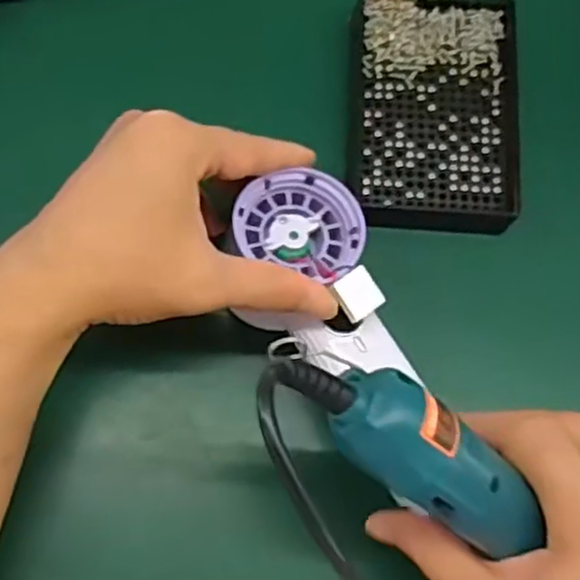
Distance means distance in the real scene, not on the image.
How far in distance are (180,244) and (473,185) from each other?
196 mm

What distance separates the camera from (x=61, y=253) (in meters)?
0.272

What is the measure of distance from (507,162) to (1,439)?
1.011 ft

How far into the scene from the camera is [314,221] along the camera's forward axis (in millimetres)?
353

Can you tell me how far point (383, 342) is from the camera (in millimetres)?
341

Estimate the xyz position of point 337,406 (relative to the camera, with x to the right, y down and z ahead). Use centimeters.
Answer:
(1.5, 4.0, 23.5)

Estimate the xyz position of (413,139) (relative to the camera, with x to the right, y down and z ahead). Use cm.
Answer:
(6.5, -8.2, 41.9)

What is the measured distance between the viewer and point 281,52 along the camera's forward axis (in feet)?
1.620

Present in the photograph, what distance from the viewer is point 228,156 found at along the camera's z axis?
308 mm

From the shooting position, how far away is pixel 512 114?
429mm

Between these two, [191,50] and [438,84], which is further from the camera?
[191,50]

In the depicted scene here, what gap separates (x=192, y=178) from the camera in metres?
0.290

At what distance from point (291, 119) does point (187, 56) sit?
84mm

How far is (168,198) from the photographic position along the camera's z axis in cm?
28.4

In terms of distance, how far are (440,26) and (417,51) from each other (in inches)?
0.84

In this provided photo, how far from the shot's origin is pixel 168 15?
0.465 meters

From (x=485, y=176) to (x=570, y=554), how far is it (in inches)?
8.88

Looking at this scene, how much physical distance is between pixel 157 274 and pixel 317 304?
7.6 cm

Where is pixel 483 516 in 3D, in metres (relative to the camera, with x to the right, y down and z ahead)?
(0.066, 0.081, 0.251)
